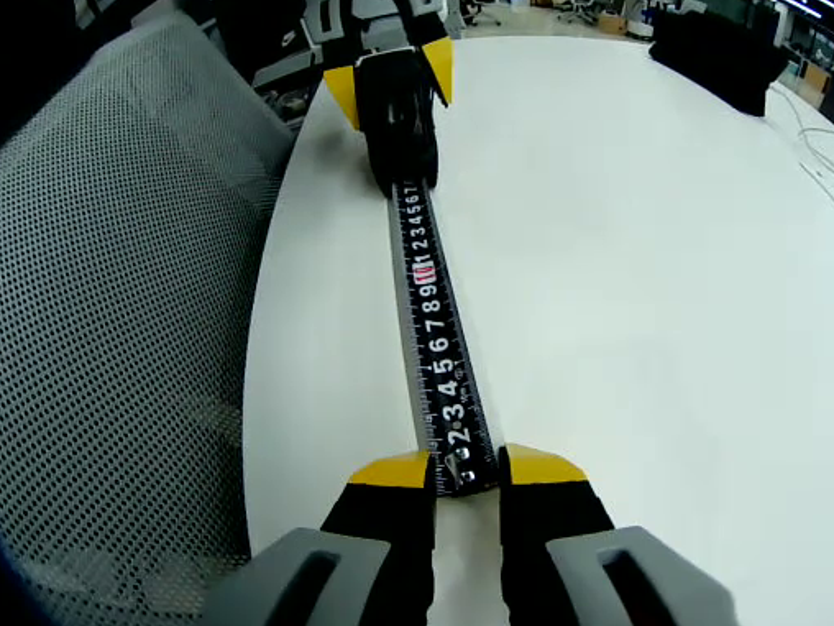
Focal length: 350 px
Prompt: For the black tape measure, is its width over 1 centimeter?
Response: yes

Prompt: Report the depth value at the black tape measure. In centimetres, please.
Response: 14

